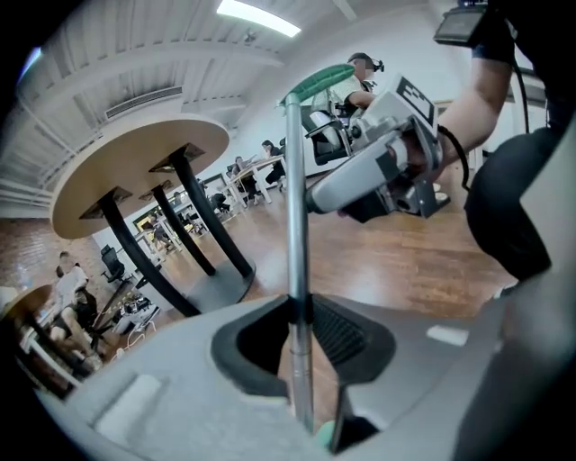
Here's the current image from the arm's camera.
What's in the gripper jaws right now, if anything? The black jaws are holding a thin silver metal rod.
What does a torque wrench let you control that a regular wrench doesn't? How tightly a fastener is turned.
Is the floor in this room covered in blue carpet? No, the floor is brown and looks like wood, not blue carpet.
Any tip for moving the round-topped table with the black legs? Lift it with two people, keeping it level.
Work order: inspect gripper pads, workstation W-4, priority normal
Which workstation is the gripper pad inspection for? The inspection is for workstation W-4.
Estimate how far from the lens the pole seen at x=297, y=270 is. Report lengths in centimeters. Maybe 10.9 centimetres.
